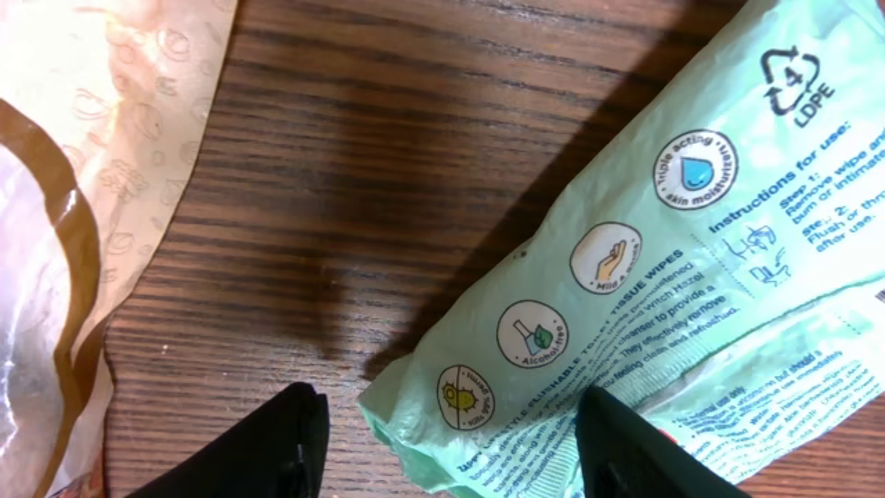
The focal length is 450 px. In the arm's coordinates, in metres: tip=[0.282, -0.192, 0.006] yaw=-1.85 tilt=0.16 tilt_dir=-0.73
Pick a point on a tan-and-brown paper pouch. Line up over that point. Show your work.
Tan-and-brown paper pouch: at (112, 61)
Spot straight below the gripper: (439, 408)
Error right in the image ≈ -0.057 m
Error up in the image ≈ 0.068 m
Image right, in the arm's axes = (cos(yaw), sin(yaw)) = (cos(-1.85), sin(-1.85)) = (-0.276, -0.961)
Image up, in the arm's axes = (-sin(yaw), cos(yaw)) = (0.961, -0.276)
Move = error right · image right + error up · image up = -0.057 · (-0.276, -0.961) + 0.068 · (0.961, -0.276) = (0.081, 0.036) m
Goal = tip + move = (0.282, -0.192) + (0.081, 0.036) = (0.363, -0.156) m
Distance to move = √(0.081² + 0.036²) = 0.089 m
Already lined up (within 0.02 m)? 0.089 ≥ 0.02, so no
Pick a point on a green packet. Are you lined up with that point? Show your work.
Green packet: at (686, 295)
Spot straight below the gripper: (439, 408)
Error right in the image ≈ 0.042 m
Error up in the image ≈ 0.031 m
Image right, in the arm's axes = (cos(yaw), sin(yaw)) = (cos(-1.85), sin(-1.85)) = (-0.276, -0.961)
Image up, in the arm's axes = (-sin(yaw), cos(yaw)) = (0.961, -0.276)
Move = error right · image right + error up · image up = 0.042 · (-0.276, -0.961) + 0.031 · (0.961, -0.276) = (0.018, -0.049) m
Goal = tip + move = (0.282, -0.192) + (0.018, -0.049) = (0.300, -0.241) m
Distance to move = √(0.018² + (-0.049)²) = 0.052 m
Lined up (within 0.02 m)? 0.052 ≥ 0.02, so no
